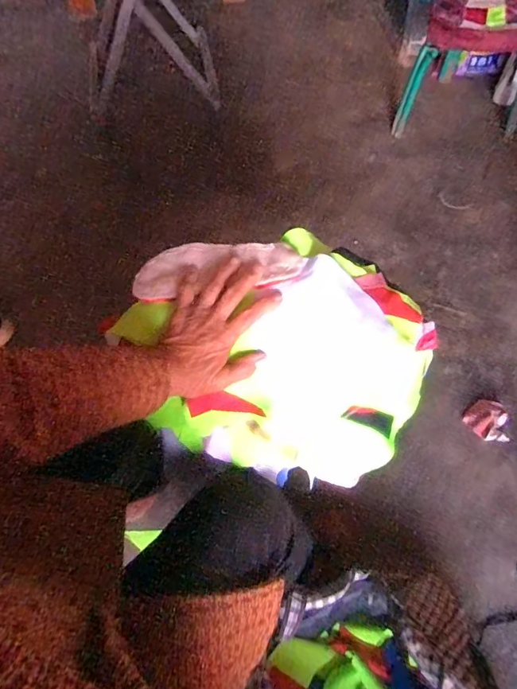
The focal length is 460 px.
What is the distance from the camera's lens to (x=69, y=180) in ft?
4.741

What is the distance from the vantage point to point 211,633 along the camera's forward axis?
416 millimetres

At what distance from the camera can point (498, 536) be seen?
84.9 centimetres

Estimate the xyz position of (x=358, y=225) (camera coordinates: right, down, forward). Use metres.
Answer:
(0.270, -0.322, 1.244)

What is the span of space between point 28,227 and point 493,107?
57.90 inches

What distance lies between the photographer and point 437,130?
4.511 ft

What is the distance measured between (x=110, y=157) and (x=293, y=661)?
1.404 metres

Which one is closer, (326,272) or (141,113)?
(326,272)

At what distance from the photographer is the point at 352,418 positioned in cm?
48.7

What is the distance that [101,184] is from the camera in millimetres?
1454

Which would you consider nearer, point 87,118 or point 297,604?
point 297,604

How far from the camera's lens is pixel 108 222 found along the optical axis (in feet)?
4.821

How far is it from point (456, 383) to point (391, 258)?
0.367m

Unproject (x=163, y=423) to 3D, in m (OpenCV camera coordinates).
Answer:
(-0.112, 0.093, 0.540)

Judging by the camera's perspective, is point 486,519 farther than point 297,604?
Yes

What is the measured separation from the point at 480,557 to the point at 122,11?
60.42 inches

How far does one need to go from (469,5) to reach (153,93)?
914 millimetres

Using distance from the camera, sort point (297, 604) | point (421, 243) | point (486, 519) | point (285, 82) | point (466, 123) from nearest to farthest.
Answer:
point (297, 604) → point (486, 519) → point (421, 243) → point (466, 123) → point (285, 82)

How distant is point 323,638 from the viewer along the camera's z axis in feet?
2.434

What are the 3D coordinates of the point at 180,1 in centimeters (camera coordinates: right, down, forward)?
(-30.9, -135.2, 181.5)

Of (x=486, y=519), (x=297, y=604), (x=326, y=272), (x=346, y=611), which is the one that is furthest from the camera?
(x=486, y=519)

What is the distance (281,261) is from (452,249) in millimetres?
823

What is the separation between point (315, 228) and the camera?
1.273 metres
